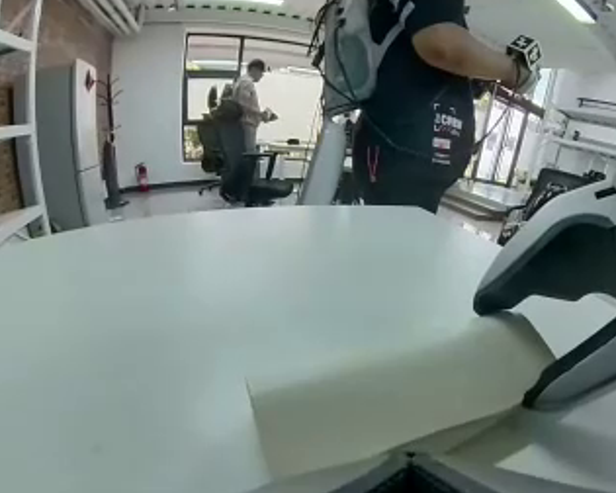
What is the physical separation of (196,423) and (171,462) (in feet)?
0.08

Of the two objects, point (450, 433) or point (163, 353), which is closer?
point (450, 433)

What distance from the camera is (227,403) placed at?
0.484 feet

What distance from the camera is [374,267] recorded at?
304 mm

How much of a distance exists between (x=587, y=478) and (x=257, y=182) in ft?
8.71

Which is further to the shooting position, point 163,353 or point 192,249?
point 192,249

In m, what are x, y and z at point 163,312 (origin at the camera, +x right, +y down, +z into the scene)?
(-0.114, 0.046, 0.230)

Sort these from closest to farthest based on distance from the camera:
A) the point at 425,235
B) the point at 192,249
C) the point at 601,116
the point at 192,249 → the point at 425,235 → the point at 601,116

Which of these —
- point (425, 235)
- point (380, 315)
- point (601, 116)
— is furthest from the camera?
point (601, 116)

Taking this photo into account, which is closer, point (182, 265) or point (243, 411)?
point (243, 411)

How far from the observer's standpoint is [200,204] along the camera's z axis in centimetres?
408.5

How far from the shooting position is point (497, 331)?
0.13 m

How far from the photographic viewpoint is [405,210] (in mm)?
551

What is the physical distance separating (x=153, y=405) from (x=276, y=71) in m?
5.67

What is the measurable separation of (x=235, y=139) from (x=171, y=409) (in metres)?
2.63

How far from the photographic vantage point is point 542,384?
0.302 feet

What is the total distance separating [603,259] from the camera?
0.419 feet

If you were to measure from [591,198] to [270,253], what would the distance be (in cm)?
29.1

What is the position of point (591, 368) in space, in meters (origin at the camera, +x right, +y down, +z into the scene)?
(0.115, 0.047, 0.078)

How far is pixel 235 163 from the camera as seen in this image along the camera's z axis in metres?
2.46

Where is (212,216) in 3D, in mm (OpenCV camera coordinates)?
(-138, -45, 449)

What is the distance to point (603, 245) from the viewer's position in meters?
0.12

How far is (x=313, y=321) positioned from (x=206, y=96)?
18.844 feet
